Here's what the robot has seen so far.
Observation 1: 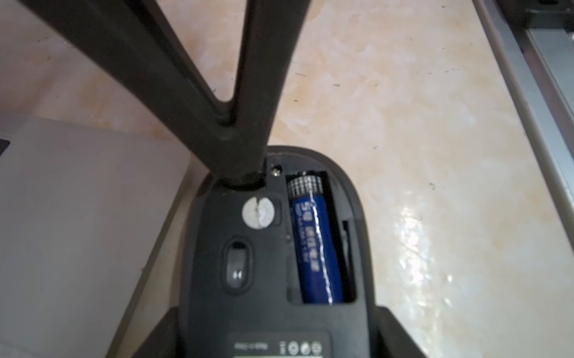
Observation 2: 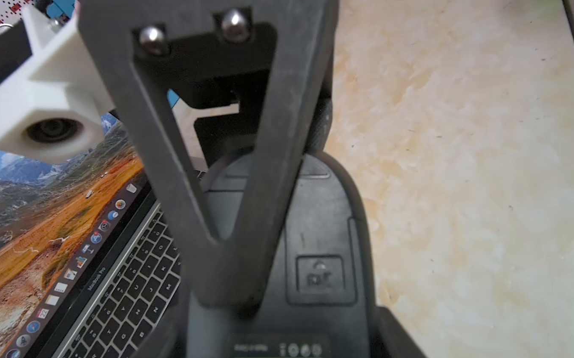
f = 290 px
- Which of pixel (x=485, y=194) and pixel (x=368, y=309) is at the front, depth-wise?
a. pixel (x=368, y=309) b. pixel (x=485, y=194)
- a. pixel (x=368, y=309)
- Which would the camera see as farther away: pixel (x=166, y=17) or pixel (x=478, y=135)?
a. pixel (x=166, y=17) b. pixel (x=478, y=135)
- b. pixel (x=478, y=135)
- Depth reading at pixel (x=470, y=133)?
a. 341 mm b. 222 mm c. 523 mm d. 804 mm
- b. 222 mm
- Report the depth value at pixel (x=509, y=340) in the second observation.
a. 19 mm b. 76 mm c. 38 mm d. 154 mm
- d. 154 mm
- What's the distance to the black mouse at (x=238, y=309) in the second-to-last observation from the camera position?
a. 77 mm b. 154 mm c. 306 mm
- a. 77 mm
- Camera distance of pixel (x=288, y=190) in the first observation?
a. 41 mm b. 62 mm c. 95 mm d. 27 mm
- c. 95 mm
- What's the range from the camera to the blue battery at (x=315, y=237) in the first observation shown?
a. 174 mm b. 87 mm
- b. 87 mm
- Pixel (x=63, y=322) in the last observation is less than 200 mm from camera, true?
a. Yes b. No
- b. No
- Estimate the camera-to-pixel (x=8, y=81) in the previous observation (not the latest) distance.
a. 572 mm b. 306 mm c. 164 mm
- c. 164 mm
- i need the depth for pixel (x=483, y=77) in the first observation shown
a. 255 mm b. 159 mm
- b. 159 mm
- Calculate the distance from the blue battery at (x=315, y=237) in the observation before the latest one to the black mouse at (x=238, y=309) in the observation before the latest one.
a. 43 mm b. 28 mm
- b. 28 mm
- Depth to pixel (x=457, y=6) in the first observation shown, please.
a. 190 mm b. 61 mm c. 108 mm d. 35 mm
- a. 190 mm
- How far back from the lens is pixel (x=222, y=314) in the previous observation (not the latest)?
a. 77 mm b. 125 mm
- a. 77 mm
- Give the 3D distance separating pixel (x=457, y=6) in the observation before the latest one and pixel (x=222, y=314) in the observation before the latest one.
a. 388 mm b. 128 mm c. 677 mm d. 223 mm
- d. 223 mm
